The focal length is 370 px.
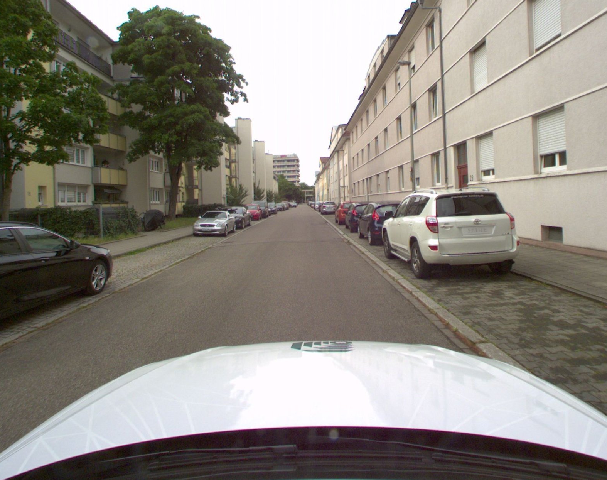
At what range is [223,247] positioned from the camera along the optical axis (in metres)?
14.2

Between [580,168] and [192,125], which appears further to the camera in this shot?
[192,125]

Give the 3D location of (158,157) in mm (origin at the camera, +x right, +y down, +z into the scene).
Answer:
(-13441, -7561, 34401)

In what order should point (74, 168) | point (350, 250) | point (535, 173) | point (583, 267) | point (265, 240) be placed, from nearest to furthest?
1. point (583, 267)
2. point (535, 173)
3. point (350, 250)
4. point (265, 240)
5. point (74, 168)

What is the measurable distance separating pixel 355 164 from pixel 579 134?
3504 cm

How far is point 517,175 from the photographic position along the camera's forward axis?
33.1 ft

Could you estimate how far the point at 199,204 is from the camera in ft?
136

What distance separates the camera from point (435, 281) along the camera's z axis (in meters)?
6.80

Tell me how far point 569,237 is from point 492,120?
458 centimetres

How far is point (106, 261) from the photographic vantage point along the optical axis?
7665mm

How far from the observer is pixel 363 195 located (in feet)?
123

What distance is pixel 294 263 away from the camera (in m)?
9.51

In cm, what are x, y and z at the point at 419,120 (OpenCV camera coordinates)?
(588, -599, 1829)

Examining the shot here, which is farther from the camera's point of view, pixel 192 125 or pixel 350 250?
pixel 192 125

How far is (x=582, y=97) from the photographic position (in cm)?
743

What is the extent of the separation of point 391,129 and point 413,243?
1886cm

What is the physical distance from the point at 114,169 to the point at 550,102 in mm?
29782

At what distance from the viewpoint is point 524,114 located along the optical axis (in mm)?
9479

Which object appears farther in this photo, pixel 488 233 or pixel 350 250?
pixel 350 250

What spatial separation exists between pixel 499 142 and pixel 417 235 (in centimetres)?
622

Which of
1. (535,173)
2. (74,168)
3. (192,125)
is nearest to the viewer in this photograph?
(535,173)

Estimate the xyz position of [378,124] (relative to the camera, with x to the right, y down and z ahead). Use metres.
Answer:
(5.84, -8.94, 28.45)

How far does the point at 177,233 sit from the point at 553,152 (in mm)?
17192
